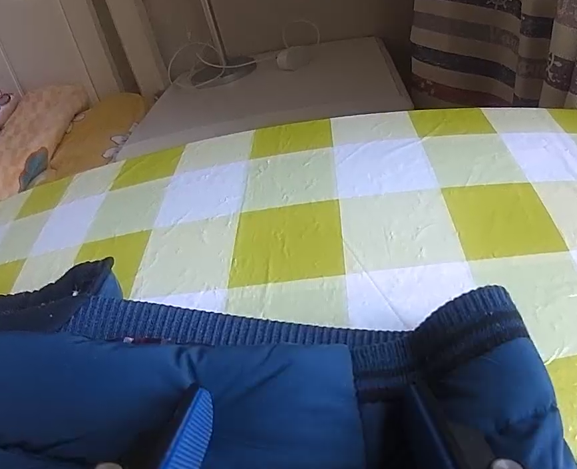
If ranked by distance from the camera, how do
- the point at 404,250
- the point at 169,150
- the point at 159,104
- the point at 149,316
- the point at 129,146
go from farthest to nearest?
1. the point at 159,104
2. the point at 129,146
3. the point at 169,150
4. the point at 404,250
5. the point at 149,316

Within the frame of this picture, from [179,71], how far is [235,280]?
0.91 m

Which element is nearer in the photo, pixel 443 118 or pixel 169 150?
pixel 443 118

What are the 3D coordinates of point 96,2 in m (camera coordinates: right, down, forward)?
(-0.467, -0.584, 0.819)

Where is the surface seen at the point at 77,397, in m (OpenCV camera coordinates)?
(-0.073, 0.053, 0.120)

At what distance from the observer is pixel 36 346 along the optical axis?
0.13 metres

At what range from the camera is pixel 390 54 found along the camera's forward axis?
0.84 meters

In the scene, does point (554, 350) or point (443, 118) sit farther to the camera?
point (443, 118)

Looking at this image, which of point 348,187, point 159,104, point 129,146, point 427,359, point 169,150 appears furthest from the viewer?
point 159,104

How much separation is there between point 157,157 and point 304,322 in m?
0.21

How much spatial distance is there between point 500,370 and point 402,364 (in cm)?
3.4

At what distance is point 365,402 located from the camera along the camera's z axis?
0.12 meters

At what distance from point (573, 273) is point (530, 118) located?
161 millimetres

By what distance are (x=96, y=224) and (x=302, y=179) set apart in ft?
0.49

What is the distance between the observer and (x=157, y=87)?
0.96 m

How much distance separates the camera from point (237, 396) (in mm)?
119

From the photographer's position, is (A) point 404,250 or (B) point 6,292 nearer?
(A) point 404,250

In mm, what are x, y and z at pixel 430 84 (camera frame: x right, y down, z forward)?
(240, -267, 658)

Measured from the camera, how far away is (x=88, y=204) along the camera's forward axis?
0.979ft

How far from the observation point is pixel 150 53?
91.0 cm

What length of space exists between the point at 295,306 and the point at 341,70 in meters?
0.67

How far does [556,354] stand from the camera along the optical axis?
13.7 centimetres

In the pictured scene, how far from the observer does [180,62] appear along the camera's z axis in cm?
95.4
